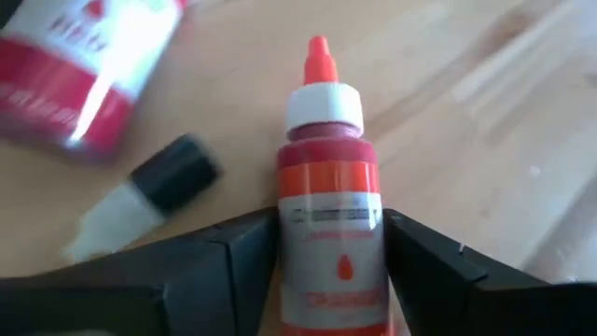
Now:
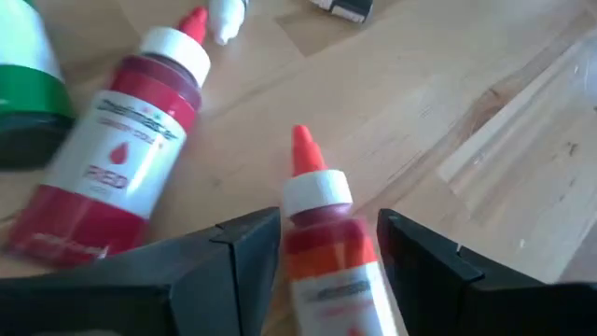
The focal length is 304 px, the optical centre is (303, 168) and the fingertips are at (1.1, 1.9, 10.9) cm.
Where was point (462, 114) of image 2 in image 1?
[479, 34]
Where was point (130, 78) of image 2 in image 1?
out of view
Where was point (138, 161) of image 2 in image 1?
[119, 24]
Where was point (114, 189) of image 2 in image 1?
[89, 50]
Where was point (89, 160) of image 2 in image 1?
[57, 10]
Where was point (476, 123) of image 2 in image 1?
[493, 46]
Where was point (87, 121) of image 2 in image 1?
out of view
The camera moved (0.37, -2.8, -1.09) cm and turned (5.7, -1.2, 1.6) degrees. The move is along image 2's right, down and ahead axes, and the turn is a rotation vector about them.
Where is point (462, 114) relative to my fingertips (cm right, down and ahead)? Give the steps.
In image 1: (479, 34)
Lens distortion: small
With the camera's turn undone = (479, 34) rotated by (-5.7, 1.2, -1.6) degrees = (477, 63)
Shift in y = 63 - 114 = -51 px
Pixels from centre = 63 - 168 = -105 px
Depth = (focal length * move down - pixels from centre * move ahead) / shift = (304 * (-2.8) - (-105) * (-1.09)) / (-51) = (-851.2 - 114.45) / (-51) = -965.65 / (-51) = 18.9 cm
Right of the camera = (x - centre x) * depth / focal length = (462 - 303) * 18.9 / 304 = 9.9 cm
Down from the camera = (y - centre y) * depth / focal length = (114 - 168) * 18.9 / 304 = -3.4 cm
From the fingertips = (right, down, depth) - fingertips = (9.9, -3.4, 18.9) - (1.1, 1.9, 10.9) = (8.8, -5.3, 8.0) cm
Between the fingers? no
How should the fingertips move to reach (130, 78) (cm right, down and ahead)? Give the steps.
In image 1: out of view, so can't triangulate
Depth ≈ 10.7 cm
Right of the camera = (x - centre x) * depth / focal length = (130 - 303) * 10.7 / 304 = -6.1 cm
Down from the camera = (y - centre y) * depth / focal length = (78 - 168) * 10.7 / 304 = -3.2 cm
From the fingertips = (right, down, depth) - fingertips = (-6.1, -3.2, 10.7) - (1.1, 1.9, 10.9) = (-7.2, -5.1, -0.2) cm
Between the fingers? no
